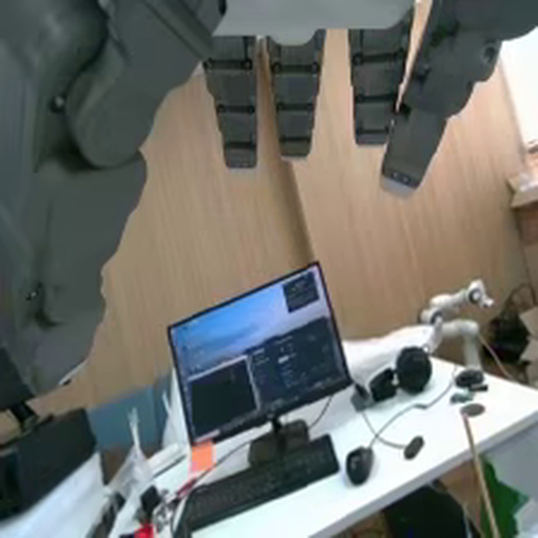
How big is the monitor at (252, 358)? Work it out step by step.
Physical span ≈ 52.3 cm
Edge pixels: (181, 389), (334, 324)
Span in the image = sqrt((334 - 181)^2 + (389 - 324)^2) = 166 px
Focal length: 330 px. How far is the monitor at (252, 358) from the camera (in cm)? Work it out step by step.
Depth = focal length * physical span / span in the image = 330 * 52.3 / 166 = 104.0 cm
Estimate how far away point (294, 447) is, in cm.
99.4
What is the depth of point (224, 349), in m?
1.087
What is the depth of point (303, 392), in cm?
105.3
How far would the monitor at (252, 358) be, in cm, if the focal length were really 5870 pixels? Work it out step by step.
Depth = focal length * physical span / span in the image = 5870 * 52.3 / 166 = 1849.4 cm
